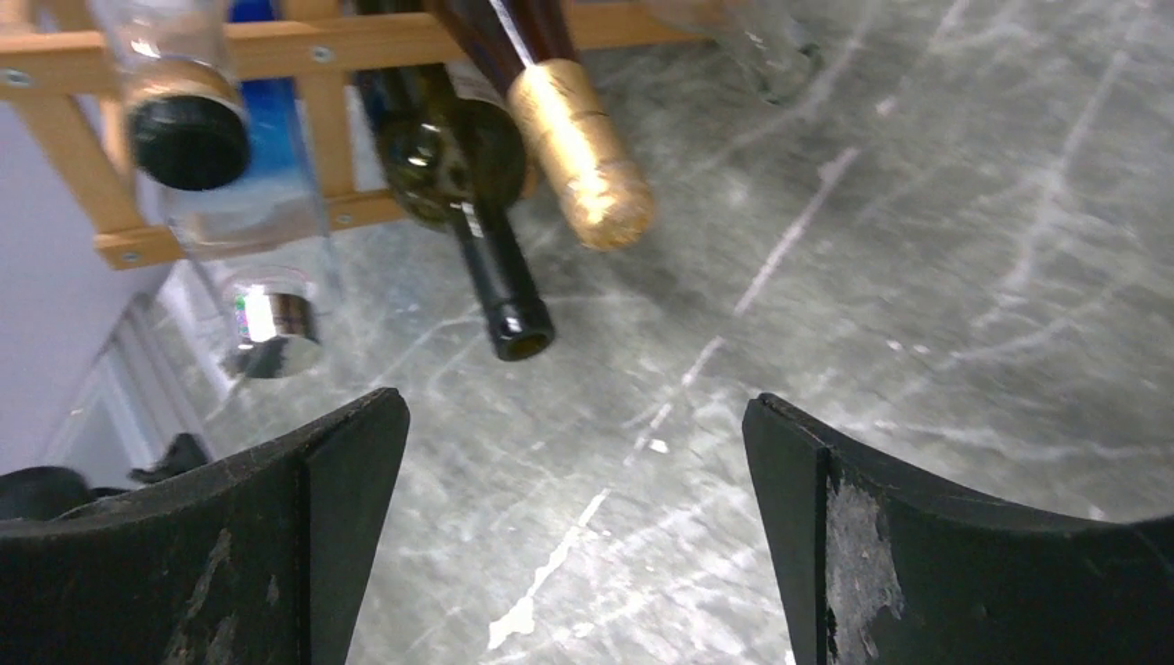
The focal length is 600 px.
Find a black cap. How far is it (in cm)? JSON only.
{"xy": [188, 132], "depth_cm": 15.8}
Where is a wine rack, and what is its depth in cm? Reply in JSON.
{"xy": [320, 45], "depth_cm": 24.9}
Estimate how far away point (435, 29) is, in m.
0.264
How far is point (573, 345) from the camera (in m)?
0.348
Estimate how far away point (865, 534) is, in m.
0.082
